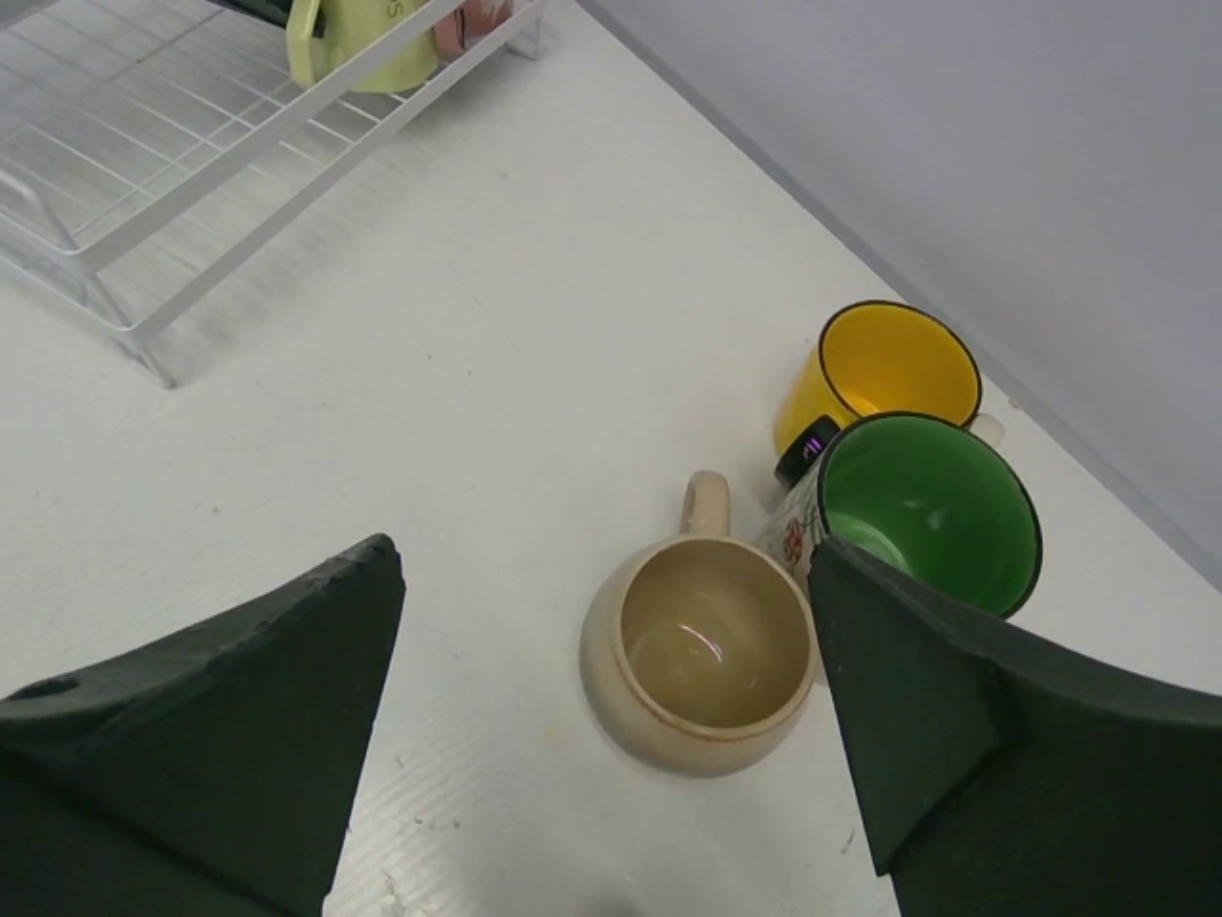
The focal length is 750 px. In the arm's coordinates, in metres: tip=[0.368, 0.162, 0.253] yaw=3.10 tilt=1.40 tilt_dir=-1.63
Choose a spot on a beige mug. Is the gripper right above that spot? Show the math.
Beige mug: at (701, 663)
Where the gripper would land: (546, 745)
Error right in the picture: about 0.074 m
Error up in the picture: about 0.038 m
Picture right, in the arm's axes = (cos(yaw), sin(yaw)) = (cos(3.10), sin(3.10)) = (-0.999, 0.042)
Picture up, in the arm's axes = (-sin(yaw), cos(yaw)) = (-0.042, -0.999)
Move = error right * picture right + error up * picture up = 0.074 * (-0.999, 0.042) + 0.038 * (-0.042, -0.999) = (-0.076, -0.035) m
Target = tip + move = (0.368, 0.162) + (-0.076, -0.035) = (0.292, 0.127) m
Length of the move = sqrt((-0.076)^2 + (-0.035)^2) = 0.084 m
Lined up (within 0.02 m)? 0.084 >= 0.02, so no
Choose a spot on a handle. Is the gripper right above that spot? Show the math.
Handle: at (707, 501)
Where the gripper would land: (546, 745)
Error right in the picture: about 0.066 m
Error up in the picture: about 0.098 m
Picture right, in the arm's axes = (cos(yaw), sin(yaw)) = (cos(3.10), sin(3.10)) = (-0.999, 0.042)
Picture up, in the arm's axes = (-sin(yaw), cos(yaw)) = (-0.042, -0.999)
Move = error right * picture right + error up * picture up = 0.066 * (-0.999, 0.042) + 0.098 * (-0.042, -0.999) = (-0.070, -0.095) m
Target = tip + move = (0.368, 0.162) + (-0.070, -0.095) = (0.298, 0.067) m
Length of the move = sqrt((-0.070)^2 + (-0.095)^2) = 0.118 m
Lined up (within 0.02 m)? 0.118 >= 0.02, so no
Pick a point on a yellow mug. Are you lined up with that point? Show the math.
Yellow mug: at (340, 27)
Where the gripper would land: (546, 745)
Error right in the picture: about -0.149 m
Error up in the picture: about 0.389 m
Picture right, in the arm's axes = (cos(yaw), sin(yaw)) = (cos(3.10), sin(3.10)) = (-0.999, 0.042)
Picture up, in the arm's axes = (-sin(yaw), cos(yaw)) = (-0.042, -0.999)
Move = error right * picture right + error up * picture up = -0.149 * (-0.999, 0.042) + 0.389 * (-0.042, -0.999) = (0.133, -0.395) m
Target = tip + move = (0.368, 0.162) + (0.133, -0.395) = (0.501, -0.233) m
Length of the move = sqrt(0.133^2 + (-0.395)^2) = 0.417 m
Lined up (within 0.02 m)? 0.417 >= 0.02, so no
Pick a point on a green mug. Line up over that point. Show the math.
Green mug: at (905, 486)
Where the gripper would land: (546, 745)
Error right in the picture: about 0.172 m
Error up in the picture: about 0.118 m
Picture right, in the arm's axes = (cos(yaw), sin(yaw)) = (cos(3.10), sin(3.10)) = (-0.999, 0.042)
Picture up, in the arm's axes = (-sin(yaw), cos(yaw)) = (-0.042, -0.999)
Move = error right * picture right + error up * picture up = 0.172 * (-0.999, 0.042) + 0.118 * (-0.042, -0.999) = (-0.177, -0.111) m
Target = tip + move = (0.368, 0.162) + (-0.177, -0.111) = (0.191, 0.051) m
Length of the move = sqrt((-0.177)^2 + (-0.111)^2) = 0.209 m
Lined up already (within 0.02 m)? 0.209 >= 0.02, so no
